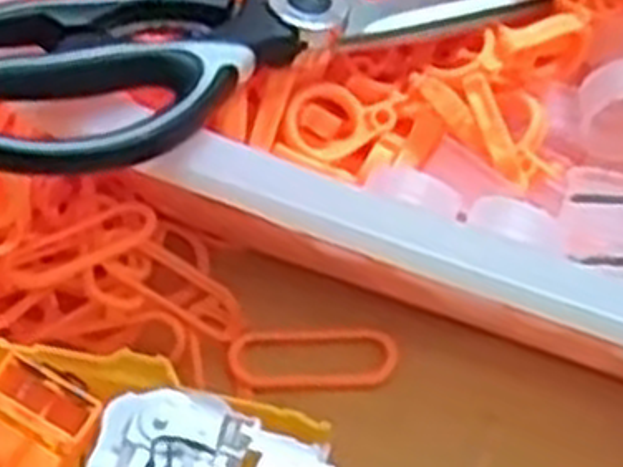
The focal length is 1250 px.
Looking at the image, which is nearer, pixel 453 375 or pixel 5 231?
pixel 5 231

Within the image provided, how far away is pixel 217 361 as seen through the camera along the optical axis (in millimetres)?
394

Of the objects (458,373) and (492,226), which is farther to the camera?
(458,373)

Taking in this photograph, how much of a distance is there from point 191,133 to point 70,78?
3.5 cm

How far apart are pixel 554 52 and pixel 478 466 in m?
0.127

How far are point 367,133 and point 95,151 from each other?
93mm

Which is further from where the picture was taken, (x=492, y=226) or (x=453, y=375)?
(x=453, y=375)

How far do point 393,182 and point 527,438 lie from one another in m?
0.095

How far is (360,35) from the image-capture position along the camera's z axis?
1.212 feet

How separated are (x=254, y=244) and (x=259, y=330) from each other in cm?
3.5

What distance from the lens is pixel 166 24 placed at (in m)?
0.348

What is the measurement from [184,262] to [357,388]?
0.228 feet

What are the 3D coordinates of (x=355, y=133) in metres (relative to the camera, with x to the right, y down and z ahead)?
(0.013, -0.029, 0.373)

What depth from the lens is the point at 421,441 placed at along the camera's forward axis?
1.270 feet

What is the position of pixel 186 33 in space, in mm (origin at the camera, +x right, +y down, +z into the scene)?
(-34, -54, 345)

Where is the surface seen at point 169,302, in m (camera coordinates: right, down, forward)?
(-0.045, 0.022, 0.396)

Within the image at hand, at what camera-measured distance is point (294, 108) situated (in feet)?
1.212

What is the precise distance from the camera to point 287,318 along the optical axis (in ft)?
1.345

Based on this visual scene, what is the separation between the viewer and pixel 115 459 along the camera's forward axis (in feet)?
1.125

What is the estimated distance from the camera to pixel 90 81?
332mm

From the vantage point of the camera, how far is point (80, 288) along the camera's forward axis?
381 millimetres
